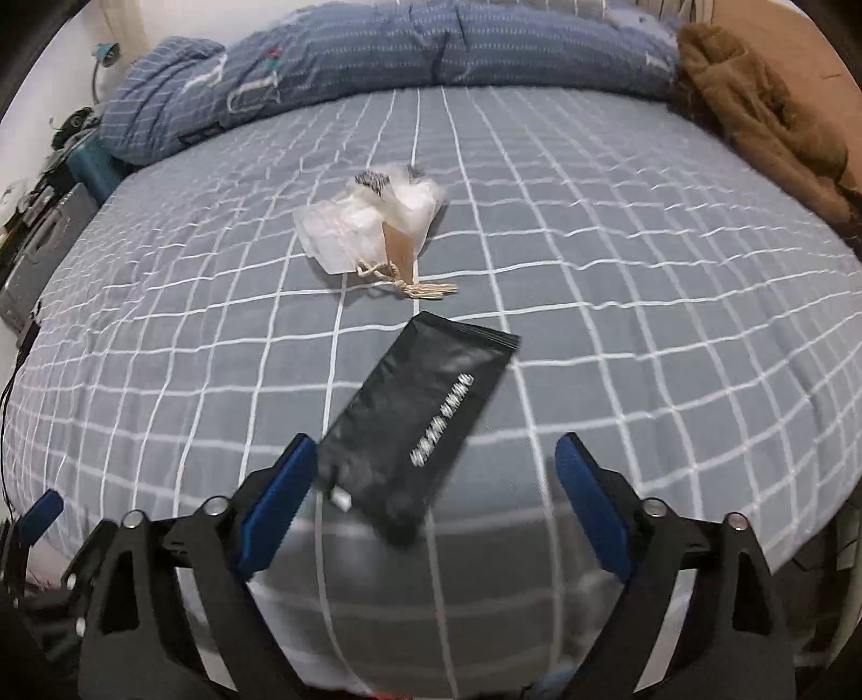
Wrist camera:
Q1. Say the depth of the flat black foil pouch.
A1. 151 mm.

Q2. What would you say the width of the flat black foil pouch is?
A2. 58 mm.

